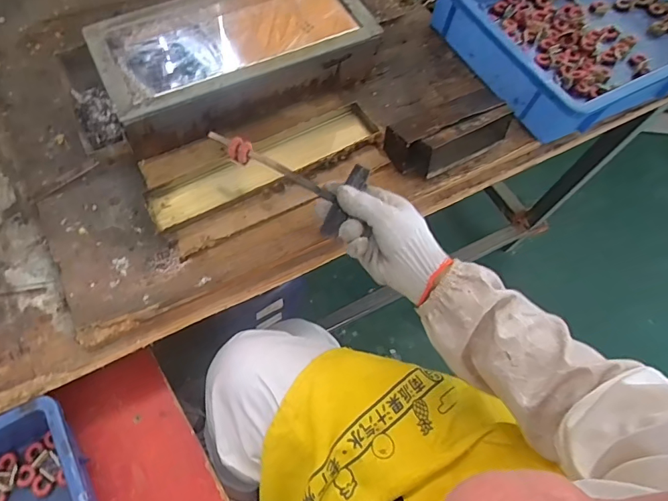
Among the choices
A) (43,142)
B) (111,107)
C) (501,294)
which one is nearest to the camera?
(501,294)

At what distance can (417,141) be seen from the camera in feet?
1.743

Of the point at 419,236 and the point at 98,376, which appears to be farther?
the point at 98,376

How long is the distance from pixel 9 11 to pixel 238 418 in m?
0.688

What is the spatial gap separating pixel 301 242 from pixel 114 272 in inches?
8.40

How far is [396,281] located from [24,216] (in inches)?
17.79

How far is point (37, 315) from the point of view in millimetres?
463

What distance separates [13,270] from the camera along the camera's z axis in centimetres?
48.4

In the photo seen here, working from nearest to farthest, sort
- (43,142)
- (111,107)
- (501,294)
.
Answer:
1. (501,294)
2. (111,107)
3. (43,142)

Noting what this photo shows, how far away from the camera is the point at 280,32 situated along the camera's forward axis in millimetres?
542

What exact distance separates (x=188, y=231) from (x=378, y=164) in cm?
24.6

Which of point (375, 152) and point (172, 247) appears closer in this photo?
point (172, 247)

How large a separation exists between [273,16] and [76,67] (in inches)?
9.89

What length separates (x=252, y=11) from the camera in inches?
21.88

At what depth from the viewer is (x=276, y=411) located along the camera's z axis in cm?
45.3

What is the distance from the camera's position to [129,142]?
48.1cm

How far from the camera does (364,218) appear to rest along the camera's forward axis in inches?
18.05

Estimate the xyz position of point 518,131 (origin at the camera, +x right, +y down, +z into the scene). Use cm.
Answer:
(23.5, -15.4, 61.3)

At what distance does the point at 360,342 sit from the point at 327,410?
2.767 feet

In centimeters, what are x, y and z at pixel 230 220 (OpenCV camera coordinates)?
(-12.2, -3.6, 51.5)

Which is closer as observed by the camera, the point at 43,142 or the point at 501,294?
the point at 501,294

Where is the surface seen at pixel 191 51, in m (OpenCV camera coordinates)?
(-0.170, -0.237, 0.517)

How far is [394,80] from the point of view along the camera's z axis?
632 millimetres
